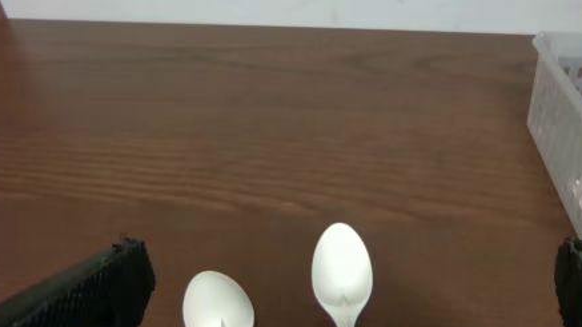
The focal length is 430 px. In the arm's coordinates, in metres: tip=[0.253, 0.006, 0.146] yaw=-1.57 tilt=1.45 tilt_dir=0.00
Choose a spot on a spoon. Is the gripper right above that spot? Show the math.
Spoon: pixel (340, 258)
Going straight down, the gripper lands: below the image
Gap right in the image ≈ -0.002 m
Gap up in the image ≈ 0.115 m
Image right, in the arm's axes = (cos(yaw), sin(yaw)) = (cos(-1.57), sin(-1.57)) = (0.001, -1.000)
Image up, in the arm's axes = (-sin(yaw), cos(yaw)) = (1.000, 0.001)
Move = gap right × image right + gap up × image up = -0.002 × (0.001, -1.000) + 0.115 × (1.000, 0.001) = (0.115, 0.002) m
Target = tip + move = (0.253, 0.006) + (0.115, 0.002) = (0.368, 0.008) m
Length of the move = √(0.115² + 0.002²) = 0.115 m
Lined up (within 0.02 m)? 0.115 ≥ 0.02, so no
